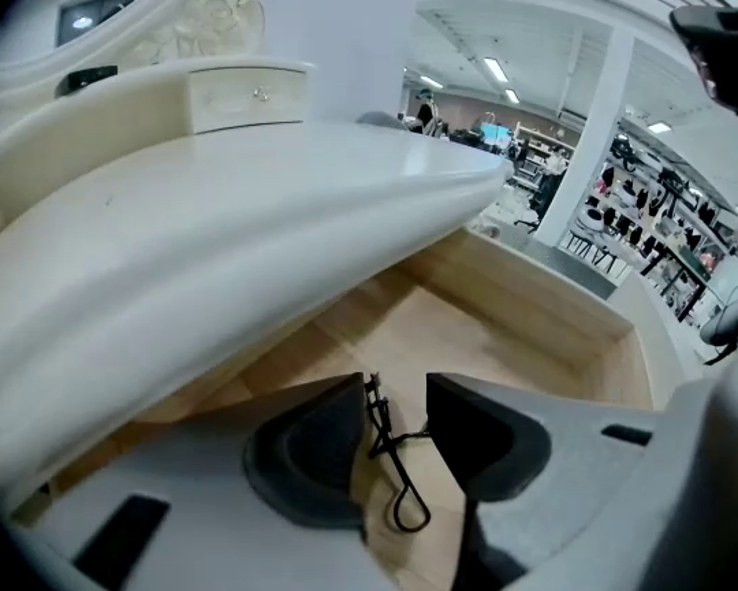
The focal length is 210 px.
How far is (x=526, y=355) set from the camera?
167 millimetres

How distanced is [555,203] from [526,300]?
8.192 ft

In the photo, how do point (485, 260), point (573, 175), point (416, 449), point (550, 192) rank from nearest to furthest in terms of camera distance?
point (416, 449) → point (485, 260) → point (573, 175) → point (550, 192)

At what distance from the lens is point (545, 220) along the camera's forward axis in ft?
5.614

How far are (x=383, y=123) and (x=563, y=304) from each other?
66.9 cm

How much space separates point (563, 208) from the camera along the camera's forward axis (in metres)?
1.519

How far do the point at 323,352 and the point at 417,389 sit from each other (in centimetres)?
8.0

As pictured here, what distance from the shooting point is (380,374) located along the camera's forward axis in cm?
15.7

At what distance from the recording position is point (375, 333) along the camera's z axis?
183 mm

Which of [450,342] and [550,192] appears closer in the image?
[450,342]

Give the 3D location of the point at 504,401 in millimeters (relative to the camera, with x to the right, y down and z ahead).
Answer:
(50, 42, 64)

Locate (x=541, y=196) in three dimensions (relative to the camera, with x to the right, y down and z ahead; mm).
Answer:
(2675, -1515, 2325)

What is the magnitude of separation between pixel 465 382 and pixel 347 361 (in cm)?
9.7

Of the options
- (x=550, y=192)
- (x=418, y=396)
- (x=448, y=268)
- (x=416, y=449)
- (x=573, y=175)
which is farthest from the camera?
(x=550, y=192)

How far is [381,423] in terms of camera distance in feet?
0.430

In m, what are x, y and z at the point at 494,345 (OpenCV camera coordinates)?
(0.118, 0.050, 0.175)

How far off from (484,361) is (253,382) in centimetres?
19.1

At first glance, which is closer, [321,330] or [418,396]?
[418,396]

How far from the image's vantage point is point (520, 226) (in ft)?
9.133

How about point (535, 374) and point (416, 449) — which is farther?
point (535, 374)

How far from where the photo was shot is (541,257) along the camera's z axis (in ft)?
5.530

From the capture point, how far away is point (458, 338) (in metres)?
0.180

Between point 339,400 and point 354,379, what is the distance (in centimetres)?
1.6
